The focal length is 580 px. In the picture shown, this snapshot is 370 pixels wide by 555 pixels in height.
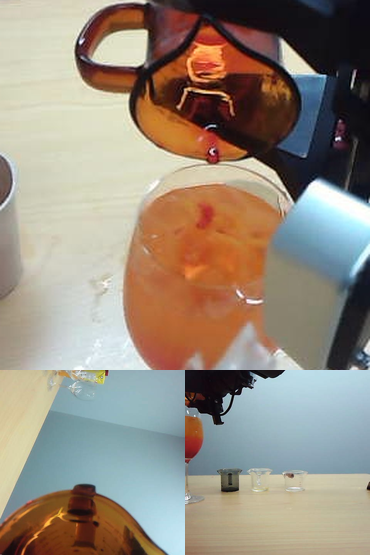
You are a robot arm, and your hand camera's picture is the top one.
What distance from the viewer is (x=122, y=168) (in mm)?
529

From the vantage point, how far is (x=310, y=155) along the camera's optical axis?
0.730ft

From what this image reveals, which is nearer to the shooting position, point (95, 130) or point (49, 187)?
point (49, 187)

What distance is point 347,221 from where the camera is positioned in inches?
5.39

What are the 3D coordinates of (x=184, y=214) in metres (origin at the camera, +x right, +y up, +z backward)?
(0.000, -0.012, -0.246)

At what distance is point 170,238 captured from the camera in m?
0.24

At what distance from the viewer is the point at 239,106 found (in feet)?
0.71

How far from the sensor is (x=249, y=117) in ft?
0.71

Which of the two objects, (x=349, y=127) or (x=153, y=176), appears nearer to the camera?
(x=349, y=127)

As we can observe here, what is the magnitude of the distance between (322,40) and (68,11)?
0.59 metres

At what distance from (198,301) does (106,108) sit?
389 millimetres

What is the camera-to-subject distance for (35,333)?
16.48 inches

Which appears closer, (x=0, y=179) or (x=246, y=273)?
(x=246, y=273)

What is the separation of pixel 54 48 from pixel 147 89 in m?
0.47

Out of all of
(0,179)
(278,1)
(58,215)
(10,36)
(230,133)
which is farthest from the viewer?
(10,36)

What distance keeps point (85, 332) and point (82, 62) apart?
0.25 meters

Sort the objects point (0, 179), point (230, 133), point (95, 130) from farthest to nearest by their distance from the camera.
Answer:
point (95, 130) → point (0, 179) → point (230, 133)

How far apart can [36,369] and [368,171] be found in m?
0.28

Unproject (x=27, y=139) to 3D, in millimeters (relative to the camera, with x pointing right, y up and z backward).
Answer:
(-141, 42, -551)

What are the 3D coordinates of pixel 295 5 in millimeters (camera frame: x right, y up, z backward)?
(32, 52, -166)

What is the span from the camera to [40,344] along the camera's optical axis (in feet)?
1.35

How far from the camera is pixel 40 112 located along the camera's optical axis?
57.6 centimetres

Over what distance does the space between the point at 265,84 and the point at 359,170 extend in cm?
4.8
